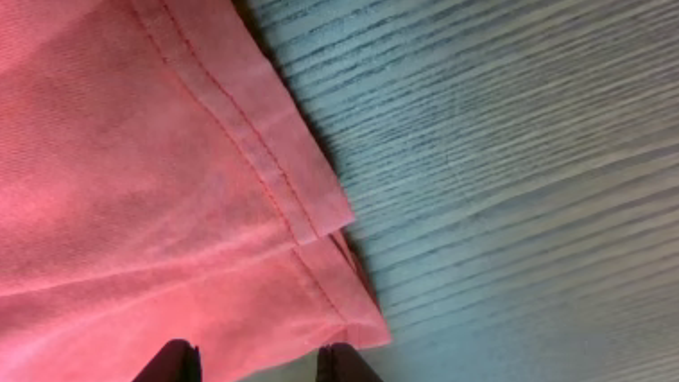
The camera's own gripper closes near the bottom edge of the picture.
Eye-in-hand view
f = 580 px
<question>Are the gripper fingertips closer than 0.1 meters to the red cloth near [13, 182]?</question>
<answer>yes</answer>
